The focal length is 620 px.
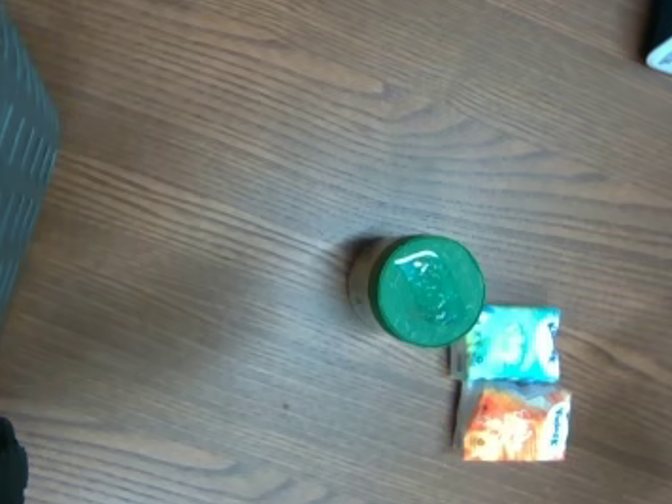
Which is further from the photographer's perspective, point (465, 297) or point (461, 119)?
point (461, 119)

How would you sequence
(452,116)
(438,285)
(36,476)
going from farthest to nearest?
(452,116) → (36,476) → (438,285)

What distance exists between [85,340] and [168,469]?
0.10m

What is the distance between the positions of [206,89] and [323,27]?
0.10 metres

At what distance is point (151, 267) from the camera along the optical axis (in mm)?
409

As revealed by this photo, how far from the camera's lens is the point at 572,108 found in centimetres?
46.5

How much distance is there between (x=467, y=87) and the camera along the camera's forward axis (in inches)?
17.74

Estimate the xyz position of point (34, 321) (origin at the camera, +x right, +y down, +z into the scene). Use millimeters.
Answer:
(-197, 46, 396)

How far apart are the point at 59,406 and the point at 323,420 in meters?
0.18

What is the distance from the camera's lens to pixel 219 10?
1.375 feet

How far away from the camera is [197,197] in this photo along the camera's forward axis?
0.41 meters

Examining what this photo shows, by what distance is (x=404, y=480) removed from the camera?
43.9 centimetres

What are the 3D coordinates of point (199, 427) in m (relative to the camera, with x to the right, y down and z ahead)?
(-0.092, 0.118, 0.414)

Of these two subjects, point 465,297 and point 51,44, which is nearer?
point 465,297

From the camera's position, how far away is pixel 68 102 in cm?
40.1

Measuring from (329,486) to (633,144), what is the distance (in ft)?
1.12

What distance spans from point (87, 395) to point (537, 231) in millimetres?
337

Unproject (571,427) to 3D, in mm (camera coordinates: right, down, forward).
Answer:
(175, 131, 462)

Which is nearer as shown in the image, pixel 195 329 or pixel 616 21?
pixel 195 329

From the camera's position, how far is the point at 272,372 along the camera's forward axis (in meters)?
0.42

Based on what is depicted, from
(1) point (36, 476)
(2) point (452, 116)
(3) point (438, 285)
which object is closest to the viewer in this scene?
(3) point (438, 285)

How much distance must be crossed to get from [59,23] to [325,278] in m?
0.25

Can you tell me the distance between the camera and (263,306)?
1.385ft
